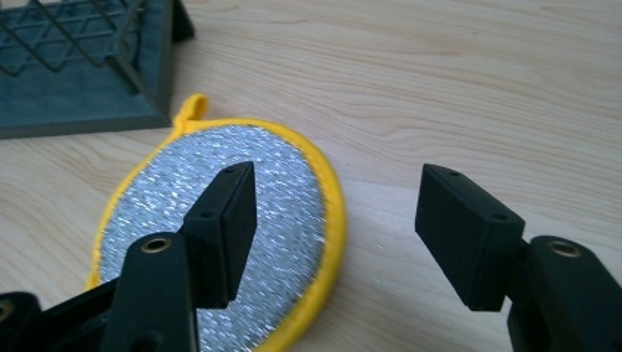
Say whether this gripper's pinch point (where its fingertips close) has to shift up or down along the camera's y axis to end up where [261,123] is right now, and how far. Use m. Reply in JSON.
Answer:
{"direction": "up", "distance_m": 0.034}

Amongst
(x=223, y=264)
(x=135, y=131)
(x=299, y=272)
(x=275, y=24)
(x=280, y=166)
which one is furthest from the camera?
(x=275, y=24)

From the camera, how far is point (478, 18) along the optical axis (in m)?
0.221

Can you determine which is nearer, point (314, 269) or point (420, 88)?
point (314, 269)

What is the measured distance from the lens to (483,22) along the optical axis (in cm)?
21.8

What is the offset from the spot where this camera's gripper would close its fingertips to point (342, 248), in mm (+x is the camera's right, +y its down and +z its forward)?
(5, 24, 22)

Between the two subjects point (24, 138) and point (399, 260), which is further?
point (24, 138)

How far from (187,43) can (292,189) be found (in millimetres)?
177

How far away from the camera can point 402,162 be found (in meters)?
0.175

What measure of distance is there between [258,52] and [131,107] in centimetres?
9.5

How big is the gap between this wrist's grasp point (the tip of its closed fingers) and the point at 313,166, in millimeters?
41

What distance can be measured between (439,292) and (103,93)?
228 millimetres

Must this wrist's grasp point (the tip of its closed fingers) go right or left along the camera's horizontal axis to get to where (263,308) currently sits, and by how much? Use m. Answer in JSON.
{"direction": "left", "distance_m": 0.027}

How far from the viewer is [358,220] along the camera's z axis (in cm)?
16.2

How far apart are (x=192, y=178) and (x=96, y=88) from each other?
4.59 inches

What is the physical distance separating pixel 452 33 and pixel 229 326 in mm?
223

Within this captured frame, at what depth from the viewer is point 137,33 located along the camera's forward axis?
0.212 m

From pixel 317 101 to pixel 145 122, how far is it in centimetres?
11.1

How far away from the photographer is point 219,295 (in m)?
0.070

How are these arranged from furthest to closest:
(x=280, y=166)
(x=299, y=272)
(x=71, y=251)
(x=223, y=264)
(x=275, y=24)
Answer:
(x=275, y=24) > (x=71, y=251) > (x=280, y=166) > (x=299, y=272) > (x=223, y=264)

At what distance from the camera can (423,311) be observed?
13.9 cm

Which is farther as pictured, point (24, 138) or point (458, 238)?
point (24, 138)

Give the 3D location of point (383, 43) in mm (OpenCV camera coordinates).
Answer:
(51, -92, 221)

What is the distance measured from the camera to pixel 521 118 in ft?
0.588

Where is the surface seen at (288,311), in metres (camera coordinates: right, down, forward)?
(-0.008, 0.052, 0.121)

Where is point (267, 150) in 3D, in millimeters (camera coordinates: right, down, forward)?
(-20, -12, 153)

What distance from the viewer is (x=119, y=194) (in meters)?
0.157
